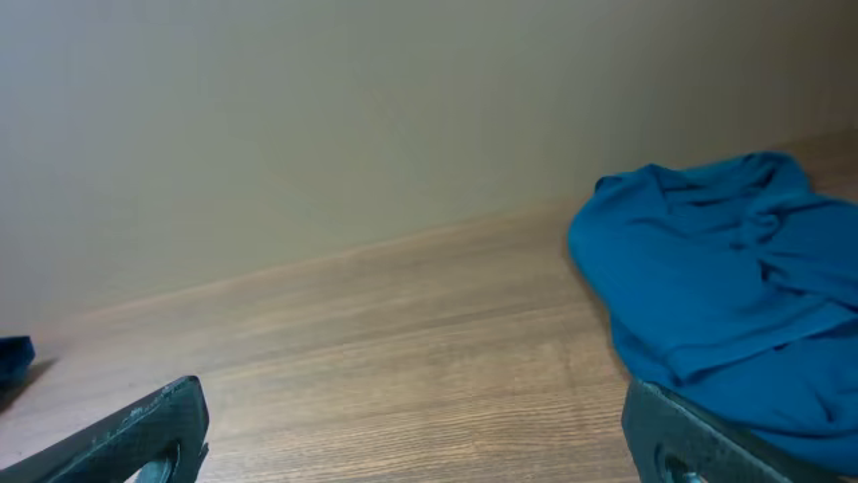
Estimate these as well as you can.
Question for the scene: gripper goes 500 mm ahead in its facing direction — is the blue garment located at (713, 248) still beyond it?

nope

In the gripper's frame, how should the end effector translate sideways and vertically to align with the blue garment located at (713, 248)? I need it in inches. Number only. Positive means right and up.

+9.9, -3.7

